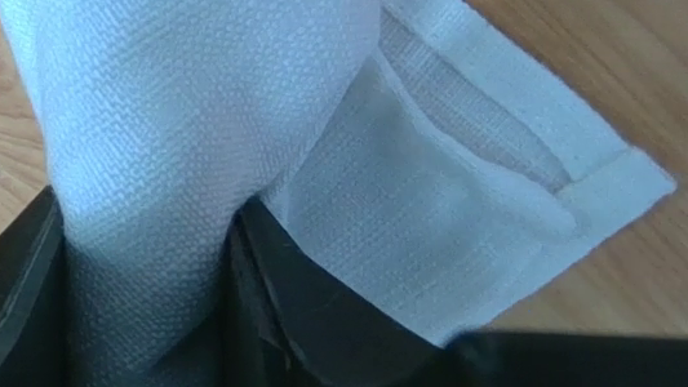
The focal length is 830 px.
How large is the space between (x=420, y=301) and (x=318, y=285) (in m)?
0.053

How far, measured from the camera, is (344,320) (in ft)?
0.296

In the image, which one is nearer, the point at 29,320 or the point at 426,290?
the point at 29,320

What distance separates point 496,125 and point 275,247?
0.047 meters

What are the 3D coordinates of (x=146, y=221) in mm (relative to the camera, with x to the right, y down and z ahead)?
(-26, 4, 109)

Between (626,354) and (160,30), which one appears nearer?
(626,354)

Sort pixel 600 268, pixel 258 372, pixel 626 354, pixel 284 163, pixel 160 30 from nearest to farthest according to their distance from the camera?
pixel 626 354, pixel 258 372, pixel 160 30, pixel 284 163, pixel 600 268

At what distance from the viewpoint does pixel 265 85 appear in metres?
0.111

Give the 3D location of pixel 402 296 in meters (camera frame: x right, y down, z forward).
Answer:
(0.009, 0.017, 0.151)

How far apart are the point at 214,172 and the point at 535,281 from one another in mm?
63

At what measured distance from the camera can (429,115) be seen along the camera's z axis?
141 millimetres

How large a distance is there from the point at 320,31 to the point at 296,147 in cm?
1.9

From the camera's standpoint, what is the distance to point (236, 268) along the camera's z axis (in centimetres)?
10.6

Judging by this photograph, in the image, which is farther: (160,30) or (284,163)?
(284,163)

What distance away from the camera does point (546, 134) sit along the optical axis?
5.55 inches

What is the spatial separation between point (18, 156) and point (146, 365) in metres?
0.067

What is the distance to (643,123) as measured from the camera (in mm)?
139

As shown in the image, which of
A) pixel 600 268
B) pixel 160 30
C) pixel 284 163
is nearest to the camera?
pixel 160 30

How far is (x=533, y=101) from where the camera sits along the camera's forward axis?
13.9cm

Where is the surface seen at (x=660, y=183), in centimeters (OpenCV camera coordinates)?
(4.7, -0.2, 14.1)

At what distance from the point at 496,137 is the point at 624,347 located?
0.345 feet

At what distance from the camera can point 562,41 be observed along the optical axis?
13.5 cm

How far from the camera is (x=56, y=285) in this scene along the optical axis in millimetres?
106
